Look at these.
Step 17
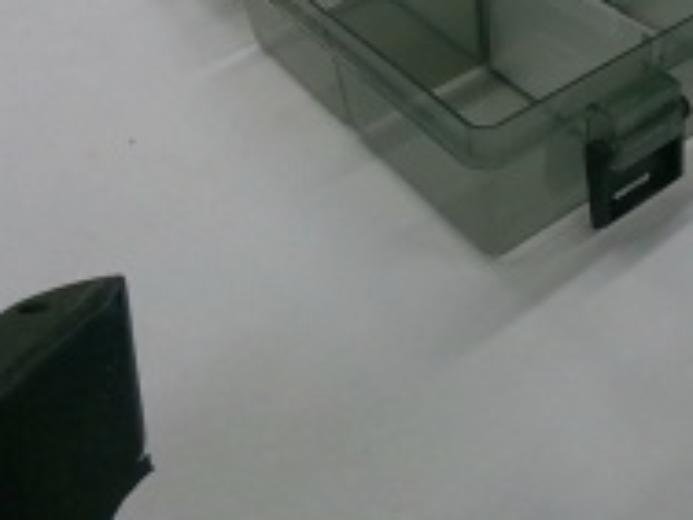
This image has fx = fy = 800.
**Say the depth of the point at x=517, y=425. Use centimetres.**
About 16.1cm.

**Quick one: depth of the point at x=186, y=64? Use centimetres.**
About 26.7cm.

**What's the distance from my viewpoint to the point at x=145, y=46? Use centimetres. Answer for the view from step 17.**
About 27.9cm.

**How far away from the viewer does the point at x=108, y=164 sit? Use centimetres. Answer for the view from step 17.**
About 24.0cm.

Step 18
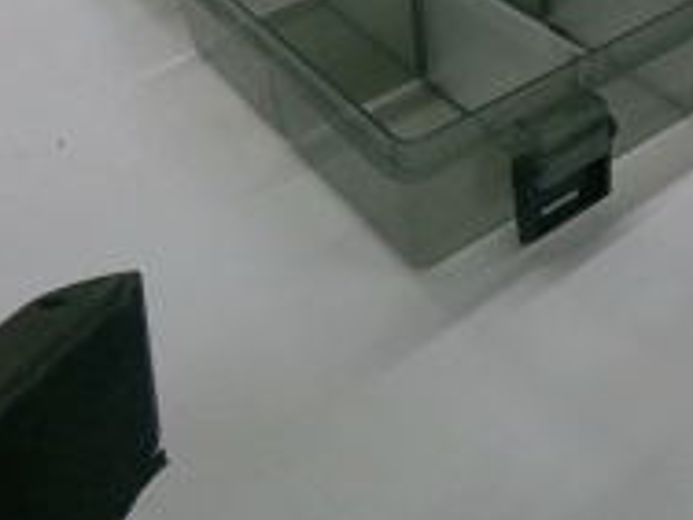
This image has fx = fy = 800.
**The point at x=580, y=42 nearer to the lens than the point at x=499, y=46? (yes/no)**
No.

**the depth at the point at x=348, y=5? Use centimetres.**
About 20.8cm.

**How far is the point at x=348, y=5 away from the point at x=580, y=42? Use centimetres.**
About 7.7cm.

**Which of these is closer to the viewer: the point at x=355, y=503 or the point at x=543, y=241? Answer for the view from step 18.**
The point at x=355, y=503.

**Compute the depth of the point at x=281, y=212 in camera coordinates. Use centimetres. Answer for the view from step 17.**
About 21.4cm.

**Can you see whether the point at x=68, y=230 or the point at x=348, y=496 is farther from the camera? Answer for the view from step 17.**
The point at x=68, y=230.

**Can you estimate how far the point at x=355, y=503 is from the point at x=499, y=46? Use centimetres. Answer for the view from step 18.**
About 11.4cm.

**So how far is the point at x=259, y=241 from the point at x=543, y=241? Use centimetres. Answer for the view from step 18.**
About 7.1cm.

